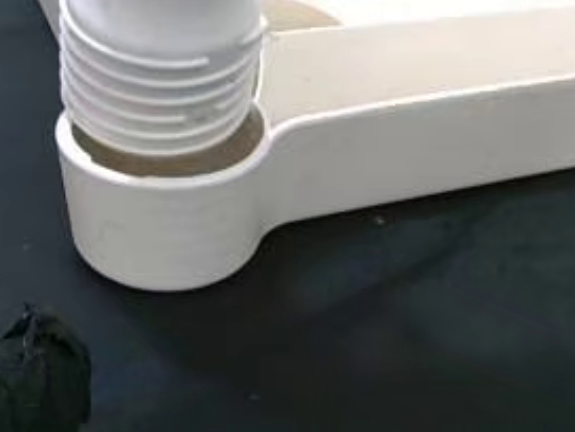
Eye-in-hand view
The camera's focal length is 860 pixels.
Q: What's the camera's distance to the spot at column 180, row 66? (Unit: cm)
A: About 19.1 cm
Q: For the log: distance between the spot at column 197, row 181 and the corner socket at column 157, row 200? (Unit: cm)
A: About 1.1 cm
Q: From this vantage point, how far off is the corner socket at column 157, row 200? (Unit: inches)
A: About 8.2 in
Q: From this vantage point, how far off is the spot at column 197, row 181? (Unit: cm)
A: About 20.8 cm
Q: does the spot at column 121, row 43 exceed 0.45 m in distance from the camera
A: No
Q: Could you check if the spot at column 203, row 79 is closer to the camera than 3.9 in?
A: No
